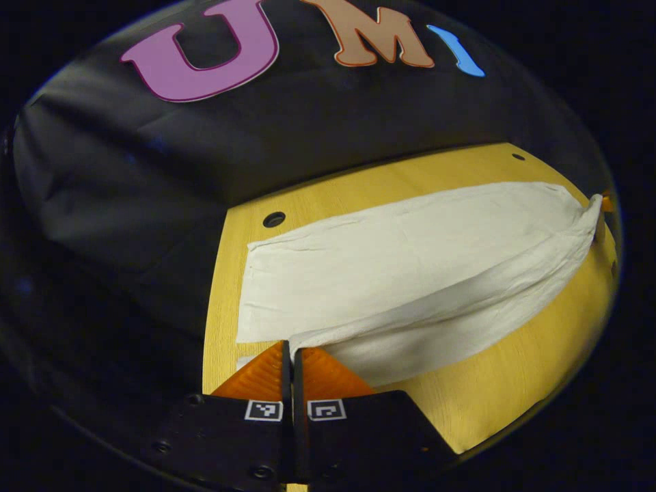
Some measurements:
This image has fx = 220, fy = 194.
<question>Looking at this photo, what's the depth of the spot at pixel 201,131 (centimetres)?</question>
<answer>It's about 33.9 centimetres away.</answer>
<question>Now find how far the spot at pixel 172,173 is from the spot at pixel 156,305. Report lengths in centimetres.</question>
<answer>Straight line: 52.8 centimetres.</answer>
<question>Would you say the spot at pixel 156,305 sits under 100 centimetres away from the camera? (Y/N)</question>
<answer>Y</answer>
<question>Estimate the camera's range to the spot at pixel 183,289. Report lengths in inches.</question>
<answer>Looks like 24.4 inches.</answer>
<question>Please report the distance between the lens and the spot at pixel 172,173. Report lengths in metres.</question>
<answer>Close to 0.394 metres.</answer>
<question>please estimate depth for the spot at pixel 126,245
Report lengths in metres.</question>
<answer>Depth: 0.426 metres.</answer>
